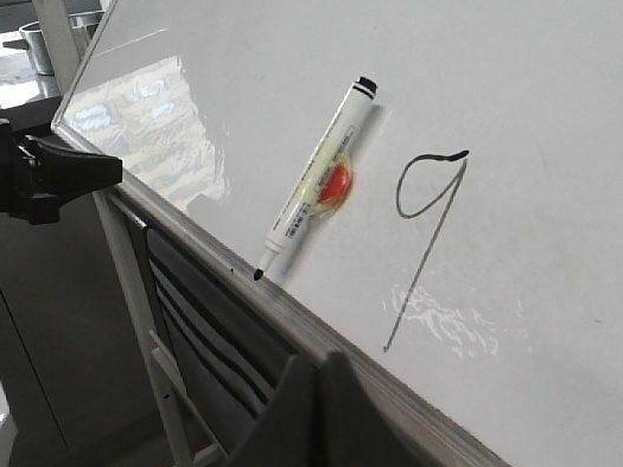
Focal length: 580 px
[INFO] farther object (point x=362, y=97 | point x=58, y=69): point x=58, y=69
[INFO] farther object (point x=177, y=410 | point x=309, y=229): point x=177, y=410
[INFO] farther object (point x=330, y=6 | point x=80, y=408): point x=80, y=408
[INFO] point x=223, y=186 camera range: 18.2 in
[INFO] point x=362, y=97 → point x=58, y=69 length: 22.9 in
